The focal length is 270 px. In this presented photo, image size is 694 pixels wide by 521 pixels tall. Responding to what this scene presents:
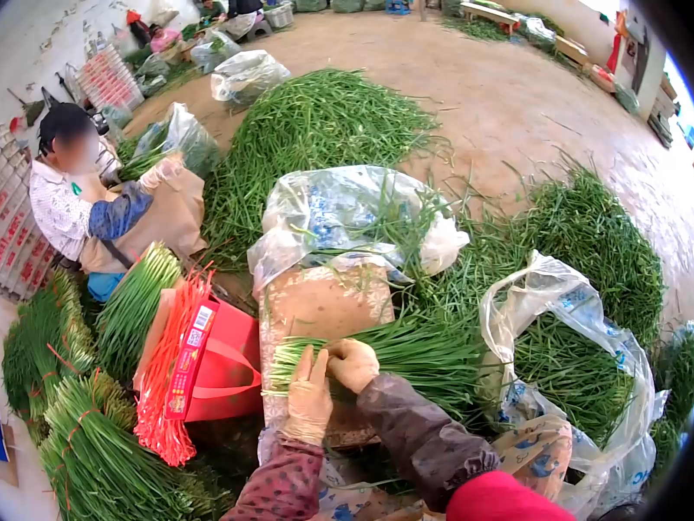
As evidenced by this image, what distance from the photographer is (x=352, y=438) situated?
1.565 ft

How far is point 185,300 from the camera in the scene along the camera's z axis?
507mm

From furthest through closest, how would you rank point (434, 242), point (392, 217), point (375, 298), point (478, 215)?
point (478, 215) > point (392, 217) > point (434, 242) > point (375, 298)

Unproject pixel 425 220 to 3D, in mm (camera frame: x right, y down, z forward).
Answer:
(228, -113, 738)

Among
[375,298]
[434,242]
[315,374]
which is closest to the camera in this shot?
[315,374]

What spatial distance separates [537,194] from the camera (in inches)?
38.90

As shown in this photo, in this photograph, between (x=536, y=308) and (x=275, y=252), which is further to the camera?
(x=275, y=252)

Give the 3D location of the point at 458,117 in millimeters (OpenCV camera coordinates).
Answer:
(650, -794, 1248)

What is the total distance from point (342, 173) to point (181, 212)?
0.645 m

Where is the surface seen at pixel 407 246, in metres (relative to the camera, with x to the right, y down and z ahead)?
(0.169, -0.039, 0.727)

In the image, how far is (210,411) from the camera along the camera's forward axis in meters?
0.472

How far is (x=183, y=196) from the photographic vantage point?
0.890 metres

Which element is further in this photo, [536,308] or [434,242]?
[434,242]

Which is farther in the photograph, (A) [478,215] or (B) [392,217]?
(A) [478,215]

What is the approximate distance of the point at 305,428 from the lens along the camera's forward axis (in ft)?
1.136

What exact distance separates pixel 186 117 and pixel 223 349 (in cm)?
117.0

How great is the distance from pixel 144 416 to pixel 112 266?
2.114 ft

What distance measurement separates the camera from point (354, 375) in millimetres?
411

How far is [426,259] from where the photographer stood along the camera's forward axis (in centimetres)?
70.4

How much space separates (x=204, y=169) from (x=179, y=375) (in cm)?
118.4

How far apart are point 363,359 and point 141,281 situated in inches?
26.32

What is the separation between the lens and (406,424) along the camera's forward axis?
0.326 meters

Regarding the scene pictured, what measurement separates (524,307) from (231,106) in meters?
2.106
